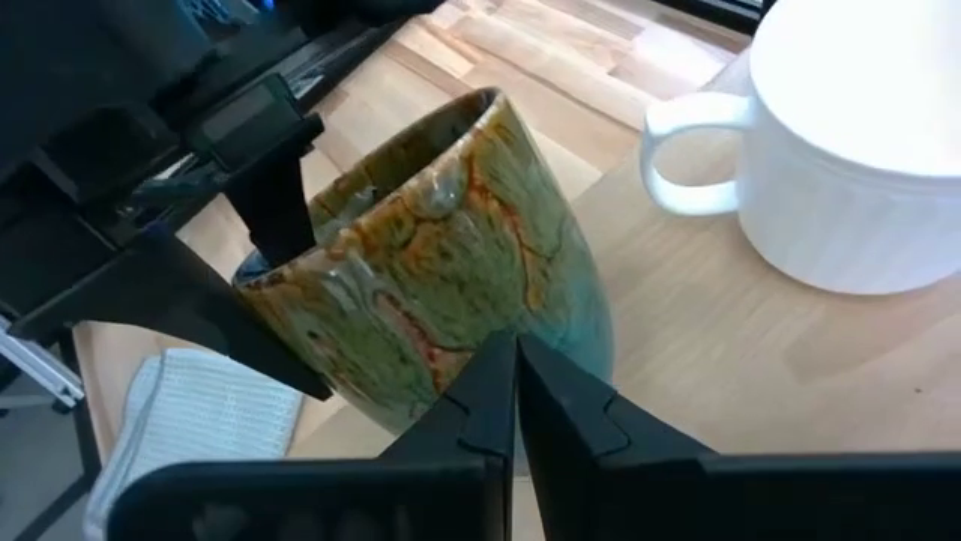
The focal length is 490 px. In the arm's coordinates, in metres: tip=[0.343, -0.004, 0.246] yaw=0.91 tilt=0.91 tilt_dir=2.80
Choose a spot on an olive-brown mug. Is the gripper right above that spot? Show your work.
Olive-brown mug: at (434, 254)
Spot straight below the gripper: (606, 436)
Offset right in the image ≈ -0.010 m
Offset up in the image ≈ 0.013 m
Image right, in the arm's axes = (cos(yaw), sin(yaw)) = (cos(0.91), sin(0.91)) = (0.614, 0.790)
Image up, in the arm's axes = (-sin(yaw), cos(yaw)) = (-0.790, 0.614)
Move = offset right · image right + offset up · image up = -0.010 · (0.614, 0.790) + 0.013 · (-0.790, 0.614) = (-0.016, 0.000) m
Target = tip + move = (0.343, -0.004) + (-0.016, 0.000) = (0.327, -0.004) m
Length of the move = √((-0.016)² + 0.000²) = 0.016 m
Lined up (within 0.02 m)? 0.016 < 0.02, so yes
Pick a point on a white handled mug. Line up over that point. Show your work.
White handled mug: at (856, 151)
Spot straight below the gripper: (606, 436)
Offset right in the image ≈ 0.084 m
Offset up in the image ≈ 0.051 m
Image right, in the arm's axes = (cos(yaw), sin(yaw)) = (cos(0.91), sin(0.91)) = (0.614, 0.790)
Image up, in the arm's axes = (-sin(yaw), cos(yaw)) = (-0.790, 0.614)
Move = offset right · image right + offset up · image up = 0.084 · (0.614, 0.790) + 0.051 · (-0.790, 0.614) = (0.011, 0.098) m
Target = tip + move = (0.343, -0.004) + (0.011, 0.098) = (0.354, 0.094) m
Length of the move = √(0.011² + 0.098²) = 0.099 m
Lined up already (within 0.02 m)? 0.099 ≥ 0.02, so no
